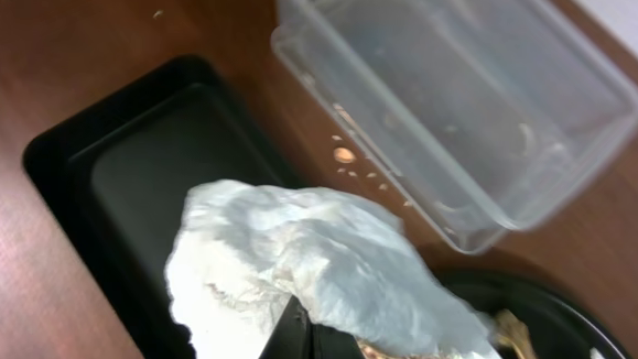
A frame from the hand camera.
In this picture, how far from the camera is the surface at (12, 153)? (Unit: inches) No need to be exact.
Looks like 14 in.
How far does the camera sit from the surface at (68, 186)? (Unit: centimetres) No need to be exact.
Maybe 34 cm.
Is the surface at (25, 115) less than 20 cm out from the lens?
Nope
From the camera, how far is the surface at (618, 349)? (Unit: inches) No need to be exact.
The surface at (618, 349) sits about 13 in away.
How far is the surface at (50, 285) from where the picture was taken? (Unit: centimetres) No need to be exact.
Approximately 32 cm.
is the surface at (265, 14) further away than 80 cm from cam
Nope
